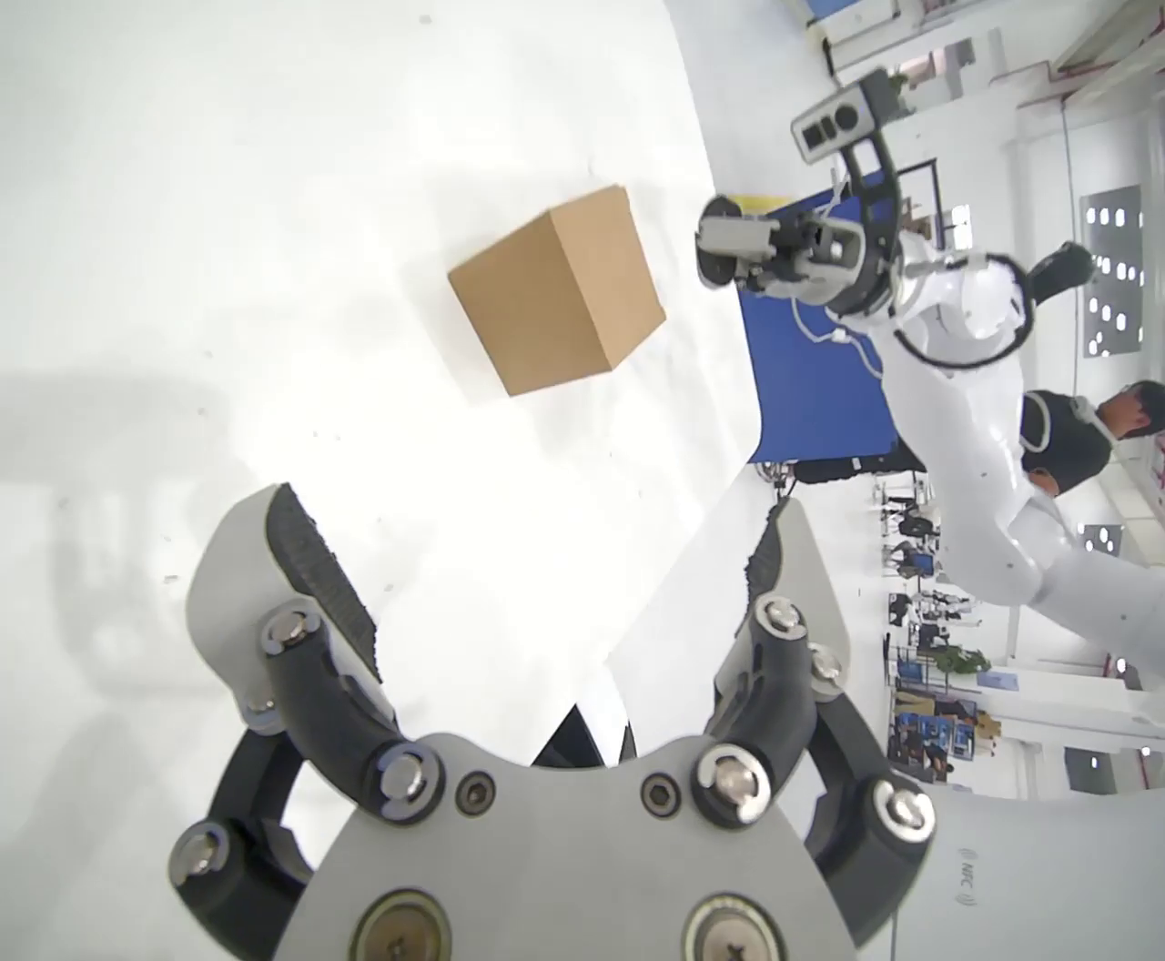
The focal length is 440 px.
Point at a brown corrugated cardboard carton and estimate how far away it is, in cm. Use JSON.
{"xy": [560, 298], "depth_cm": 22.8}
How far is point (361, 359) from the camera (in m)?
0.21
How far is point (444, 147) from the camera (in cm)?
25.2
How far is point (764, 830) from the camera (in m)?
0.05
